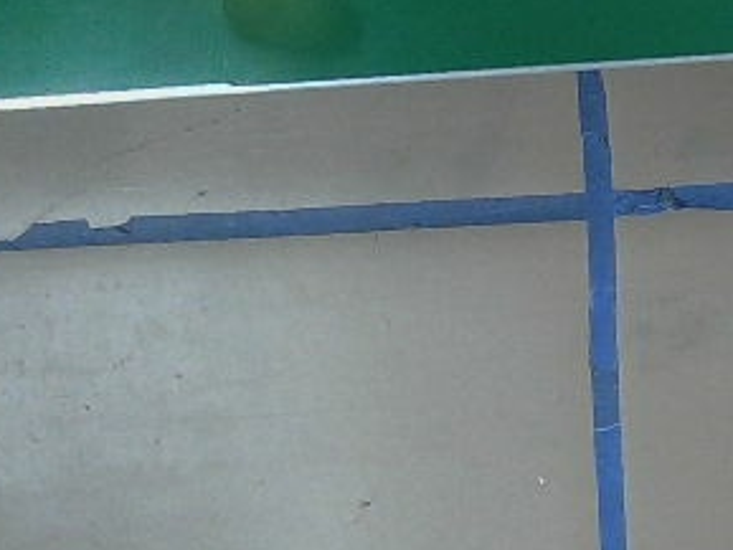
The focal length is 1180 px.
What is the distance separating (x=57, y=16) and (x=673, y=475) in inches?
10.59

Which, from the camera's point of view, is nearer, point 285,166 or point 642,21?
point 642,21

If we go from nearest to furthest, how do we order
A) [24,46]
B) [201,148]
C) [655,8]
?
[655,8]
[24,46]
[201,148]

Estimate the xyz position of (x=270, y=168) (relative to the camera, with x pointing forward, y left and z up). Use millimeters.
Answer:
(442, 35, 39)

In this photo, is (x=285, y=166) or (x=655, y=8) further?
(x=285, y=166)

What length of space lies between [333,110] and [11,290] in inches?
5.54

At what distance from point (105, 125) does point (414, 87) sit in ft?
0.38

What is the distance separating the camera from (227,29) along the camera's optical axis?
36.6 cm

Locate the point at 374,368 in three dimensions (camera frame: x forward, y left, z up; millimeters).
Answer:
(447, -3, -35)

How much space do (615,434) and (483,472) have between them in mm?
52

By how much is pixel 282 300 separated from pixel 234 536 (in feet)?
0.31

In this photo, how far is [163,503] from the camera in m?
0.47

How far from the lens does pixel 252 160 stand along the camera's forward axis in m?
0.44

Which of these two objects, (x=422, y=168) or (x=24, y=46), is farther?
(x=422, y=168)

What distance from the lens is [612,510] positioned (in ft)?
1.45

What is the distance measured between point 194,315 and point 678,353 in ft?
0.60

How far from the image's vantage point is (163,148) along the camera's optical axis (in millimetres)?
446

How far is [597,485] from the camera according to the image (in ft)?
1.45

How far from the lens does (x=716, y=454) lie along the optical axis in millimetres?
434

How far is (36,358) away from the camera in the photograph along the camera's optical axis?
1.523 feet

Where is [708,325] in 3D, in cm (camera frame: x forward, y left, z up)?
(42.8, -12.7, -1.9)

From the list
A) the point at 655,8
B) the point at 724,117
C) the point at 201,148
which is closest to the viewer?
the point at 655,8

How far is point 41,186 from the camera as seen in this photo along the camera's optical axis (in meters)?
0.45
